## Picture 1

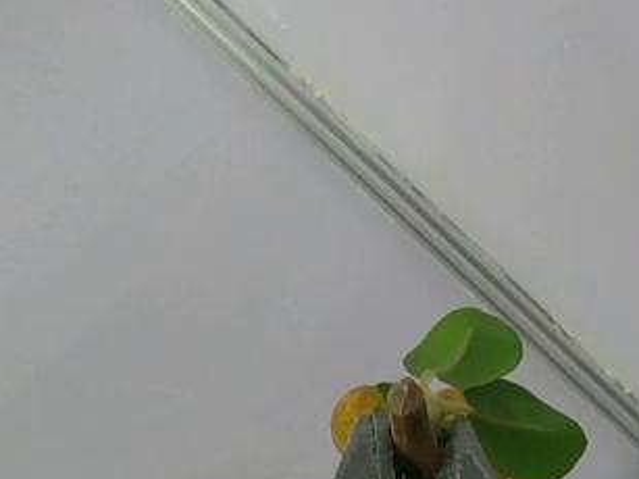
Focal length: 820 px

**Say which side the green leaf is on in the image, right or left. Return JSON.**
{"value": "right"}

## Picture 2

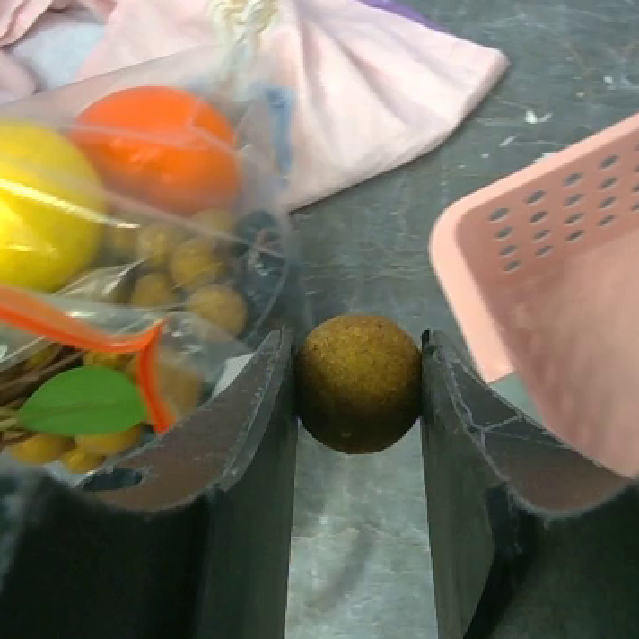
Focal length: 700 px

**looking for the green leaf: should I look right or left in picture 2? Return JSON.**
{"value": "left"}

